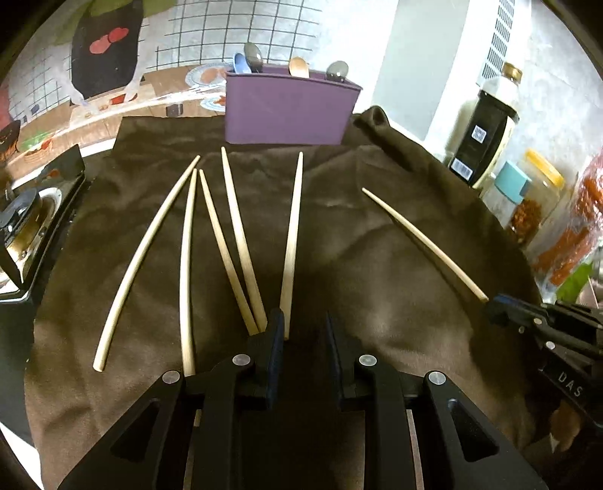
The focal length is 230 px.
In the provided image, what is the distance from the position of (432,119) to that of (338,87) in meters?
0.159

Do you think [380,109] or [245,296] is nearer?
[245,296]

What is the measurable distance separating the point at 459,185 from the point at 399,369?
256 millimetres

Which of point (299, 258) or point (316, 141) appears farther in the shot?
point (316, 141)

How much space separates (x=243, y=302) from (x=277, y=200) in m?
0.111

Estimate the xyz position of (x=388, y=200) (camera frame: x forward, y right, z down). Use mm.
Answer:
(253, 100, -64)

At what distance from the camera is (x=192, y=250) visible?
0.160 meters

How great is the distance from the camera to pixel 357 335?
13.9 centimetres

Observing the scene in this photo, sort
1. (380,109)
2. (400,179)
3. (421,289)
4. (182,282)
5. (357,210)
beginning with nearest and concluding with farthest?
(182,282) < (421,289) < (357,210) < (400,179) < (380,109)

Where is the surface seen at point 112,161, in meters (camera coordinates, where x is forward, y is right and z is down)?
(0.198, -0.236, -0.116)

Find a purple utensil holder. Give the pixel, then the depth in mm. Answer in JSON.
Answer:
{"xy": [288, 109], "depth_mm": 264}

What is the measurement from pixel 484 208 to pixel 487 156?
9.0 centimetres

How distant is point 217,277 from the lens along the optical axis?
149 millimetres

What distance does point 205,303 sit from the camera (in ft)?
0.444

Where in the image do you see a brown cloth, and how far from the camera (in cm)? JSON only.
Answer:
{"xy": [377, 264], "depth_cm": 18.3}

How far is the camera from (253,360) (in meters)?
0.077

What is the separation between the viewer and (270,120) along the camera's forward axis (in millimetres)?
271

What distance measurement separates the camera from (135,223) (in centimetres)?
16.4

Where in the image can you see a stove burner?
[26, 226]

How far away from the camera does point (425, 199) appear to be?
0.275 metres
